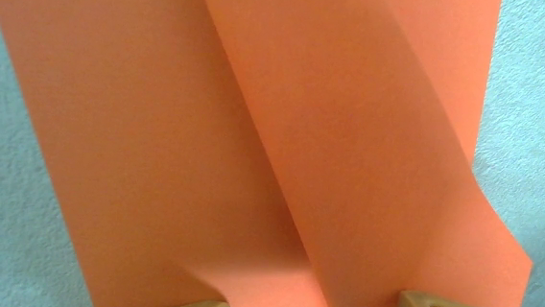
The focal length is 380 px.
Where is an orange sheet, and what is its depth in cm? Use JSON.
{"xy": [177, 216], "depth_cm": 7.7}
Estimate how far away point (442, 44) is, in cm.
8.5
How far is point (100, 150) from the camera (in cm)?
6.7
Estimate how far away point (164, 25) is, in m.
0.06
